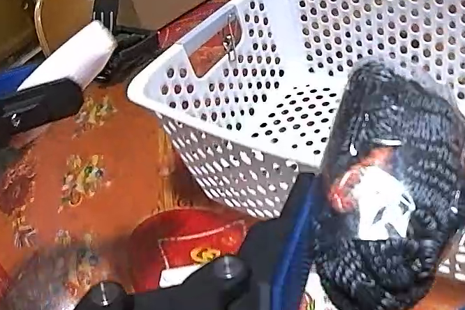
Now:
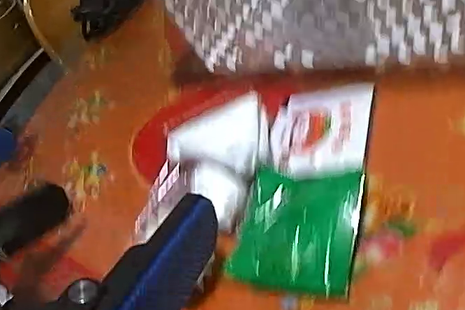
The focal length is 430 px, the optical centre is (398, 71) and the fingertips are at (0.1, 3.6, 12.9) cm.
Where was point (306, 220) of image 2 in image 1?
out of view
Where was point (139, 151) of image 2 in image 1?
[132, 256]
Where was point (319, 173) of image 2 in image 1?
out of view
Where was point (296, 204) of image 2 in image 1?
out of view
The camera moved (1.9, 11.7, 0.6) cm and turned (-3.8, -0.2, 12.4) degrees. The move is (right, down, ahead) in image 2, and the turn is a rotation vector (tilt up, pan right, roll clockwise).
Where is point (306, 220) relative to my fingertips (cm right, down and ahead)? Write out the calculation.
In image 1: out of view, so can't triangulate
Depth by eye ~ 19.3 cm
Right of the camera ~ -4.4 cm
Down from the camera ~ 7.1 cm
Offset = (right, down, depth) - fingertips = (-4.4, 7.1, 19.3) - (0.1, 3.6, 12.9) = (-4.5, 3.5, 6.4) cm
Would closing now pinch that exact spot? no
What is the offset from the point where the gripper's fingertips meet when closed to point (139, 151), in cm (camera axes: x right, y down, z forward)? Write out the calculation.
In image 1: (132, 256)
Lens distortion: too large to triangulate
Depth by eye ~ 29.1 cm
Right of the camera ~ -20.4 cm
Down from the camera ~ 6.3 cm
Offset = (right, down, depth) - fingertips = (-20.4, 6.3, 29.1) - (0.1, 3.6, 12.9) = (-20.5, 2.7, 16.2) cm
Would closing now pinch that exact spot? no
